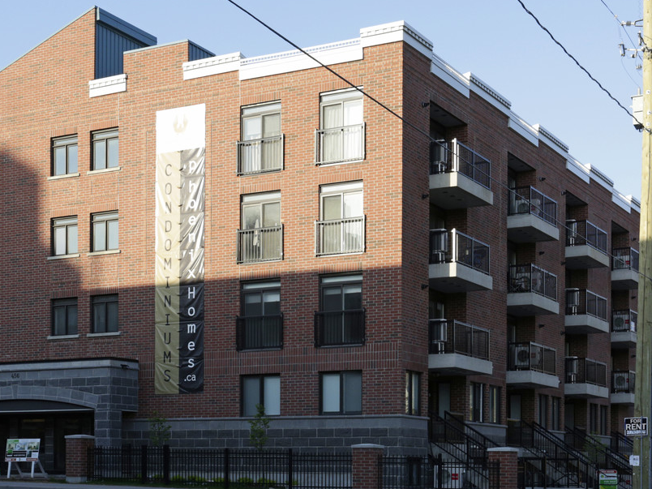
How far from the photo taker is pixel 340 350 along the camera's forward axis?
35580 millimetres

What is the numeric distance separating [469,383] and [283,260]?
7853 mm

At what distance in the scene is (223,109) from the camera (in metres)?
38.3

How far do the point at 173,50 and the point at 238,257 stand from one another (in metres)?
7.79

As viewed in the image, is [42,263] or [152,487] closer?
[152,487]

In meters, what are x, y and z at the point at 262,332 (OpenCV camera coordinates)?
(-2.09, 2.87, 37.11)

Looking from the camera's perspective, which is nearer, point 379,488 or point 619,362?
point 379,488

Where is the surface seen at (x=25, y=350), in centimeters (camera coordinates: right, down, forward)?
(-1101, 389, 4127)

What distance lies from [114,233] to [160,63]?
623cm

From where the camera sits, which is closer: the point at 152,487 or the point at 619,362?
the point at 152,487

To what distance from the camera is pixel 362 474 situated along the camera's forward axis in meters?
31.5

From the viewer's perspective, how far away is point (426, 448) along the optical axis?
35.8 metres

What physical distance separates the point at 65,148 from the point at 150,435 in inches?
439

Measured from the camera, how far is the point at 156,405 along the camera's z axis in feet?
126

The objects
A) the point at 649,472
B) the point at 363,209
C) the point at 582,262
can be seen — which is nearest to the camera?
the point at 649,472

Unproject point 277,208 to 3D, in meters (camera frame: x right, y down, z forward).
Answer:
(-1.59, -1.18, 37.41)

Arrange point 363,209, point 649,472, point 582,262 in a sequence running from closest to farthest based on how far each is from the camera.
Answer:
point 649,472 → point 363,209 → point 582,262

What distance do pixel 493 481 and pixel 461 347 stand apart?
263 inches

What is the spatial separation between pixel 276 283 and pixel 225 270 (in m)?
1.95

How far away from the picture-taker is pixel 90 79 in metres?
40.9

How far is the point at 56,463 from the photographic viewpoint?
39.7m

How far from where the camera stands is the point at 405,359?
34727mm

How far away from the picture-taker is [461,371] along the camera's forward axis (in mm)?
37501
